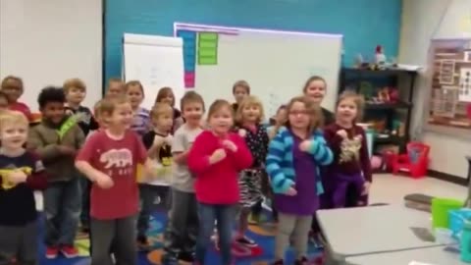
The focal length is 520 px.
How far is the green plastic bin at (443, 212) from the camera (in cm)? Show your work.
Edge pixels: (431, 205), (463, 205)
Real size ≈ 12.2 cm
Size in the image = 463 - 431 = 32 px
Distance from the camera = focal length · real size / size in the image = 520 · 12.2 / 32 = 198.2 cm
